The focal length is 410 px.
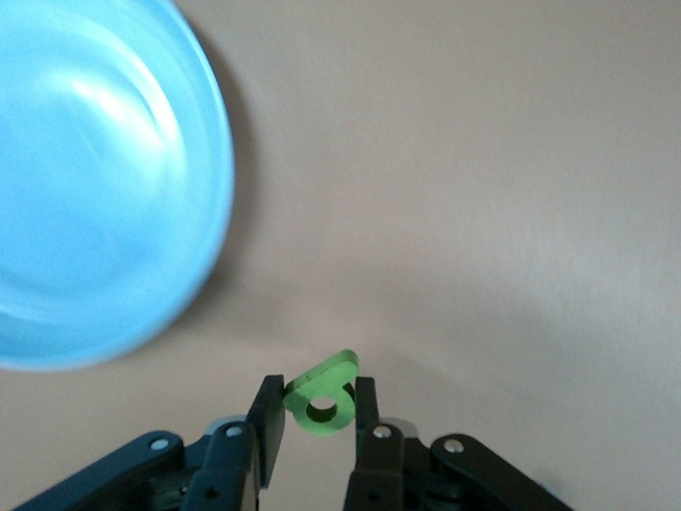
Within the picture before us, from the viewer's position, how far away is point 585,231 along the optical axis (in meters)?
0.217

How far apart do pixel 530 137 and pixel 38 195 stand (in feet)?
0.817

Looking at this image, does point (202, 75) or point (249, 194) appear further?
point (249, 194)

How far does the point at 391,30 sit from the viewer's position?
7.91 inches

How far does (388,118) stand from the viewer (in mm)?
207

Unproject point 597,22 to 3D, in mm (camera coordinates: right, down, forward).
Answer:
(125, -117, 201)

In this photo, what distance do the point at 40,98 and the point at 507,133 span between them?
230 mm

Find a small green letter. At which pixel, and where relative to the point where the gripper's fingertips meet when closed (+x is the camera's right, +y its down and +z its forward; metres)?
[322,394], offset (0.003, -0.012, -0.011)

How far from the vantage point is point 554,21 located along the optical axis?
201 millimetres

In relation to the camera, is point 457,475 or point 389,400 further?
point 389,400

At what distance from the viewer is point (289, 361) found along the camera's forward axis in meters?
0.226

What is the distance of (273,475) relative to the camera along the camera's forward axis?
0.775ft

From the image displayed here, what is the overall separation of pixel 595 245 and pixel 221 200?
0.634 ft

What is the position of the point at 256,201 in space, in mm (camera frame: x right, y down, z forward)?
(-45, -30, 212)

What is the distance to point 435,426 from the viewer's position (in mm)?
233

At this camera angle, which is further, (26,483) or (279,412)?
(26,483)

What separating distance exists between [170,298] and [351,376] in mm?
102

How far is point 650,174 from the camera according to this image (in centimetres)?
21.3
